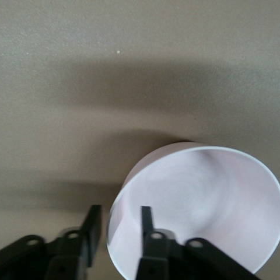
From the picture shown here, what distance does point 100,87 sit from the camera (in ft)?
0.521

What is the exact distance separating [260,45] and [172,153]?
102 millimetres

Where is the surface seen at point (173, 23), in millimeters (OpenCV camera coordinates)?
(22, -78, 152)

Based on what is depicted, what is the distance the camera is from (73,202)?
18.2 centimetres

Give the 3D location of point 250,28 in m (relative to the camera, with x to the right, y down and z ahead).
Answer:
(0.077, -0.077, 0.158)

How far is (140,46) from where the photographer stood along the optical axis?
0.505ft

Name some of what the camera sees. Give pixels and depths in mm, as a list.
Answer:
- pink bowl (203,210): 192 mm

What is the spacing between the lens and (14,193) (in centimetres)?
17.4

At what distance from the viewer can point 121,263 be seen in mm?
146

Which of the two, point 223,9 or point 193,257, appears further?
point 223,9

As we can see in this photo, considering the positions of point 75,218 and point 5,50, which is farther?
point 75,218

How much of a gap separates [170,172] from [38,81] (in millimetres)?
117

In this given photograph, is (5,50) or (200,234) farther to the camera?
(200,234)

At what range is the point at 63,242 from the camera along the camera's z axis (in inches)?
4.37

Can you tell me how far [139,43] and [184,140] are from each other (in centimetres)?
7.8

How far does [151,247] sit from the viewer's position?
0.108 metres

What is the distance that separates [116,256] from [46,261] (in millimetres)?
51

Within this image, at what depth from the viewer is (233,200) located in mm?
182
